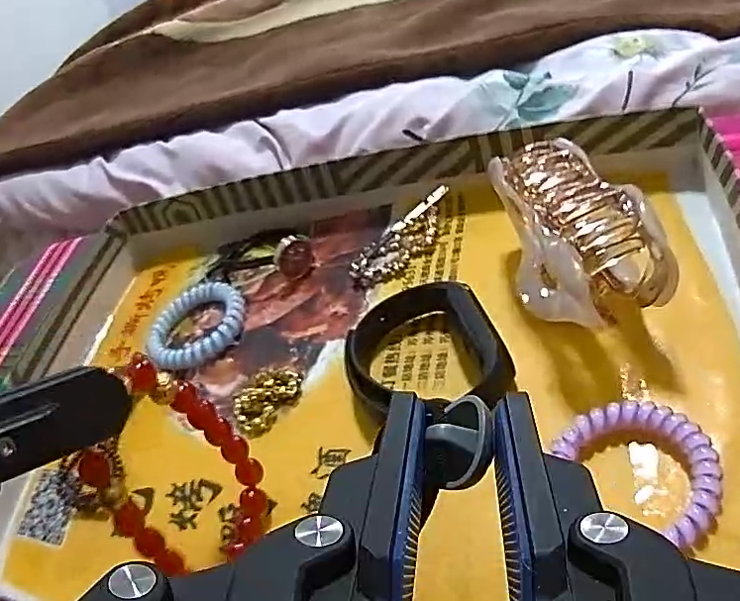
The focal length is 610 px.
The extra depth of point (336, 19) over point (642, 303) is 54 cm.
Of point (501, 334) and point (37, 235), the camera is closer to point (501, 334).
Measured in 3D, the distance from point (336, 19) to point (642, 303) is 66 cm.
